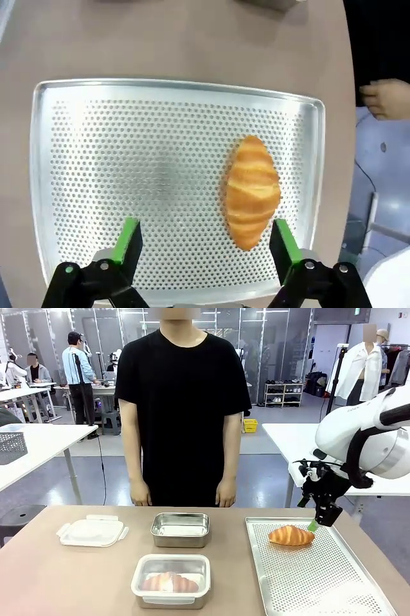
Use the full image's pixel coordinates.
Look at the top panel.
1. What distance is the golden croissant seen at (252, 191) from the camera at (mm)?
254 mm
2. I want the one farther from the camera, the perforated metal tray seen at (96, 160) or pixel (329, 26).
Pixel (329, 26)
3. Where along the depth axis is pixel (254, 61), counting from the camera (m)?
0.30 m
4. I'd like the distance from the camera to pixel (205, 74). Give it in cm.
29 cm
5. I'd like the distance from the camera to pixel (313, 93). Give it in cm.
32 cm
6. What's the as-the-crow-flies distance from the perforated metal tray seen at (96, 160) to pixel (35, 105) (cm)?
12 cm
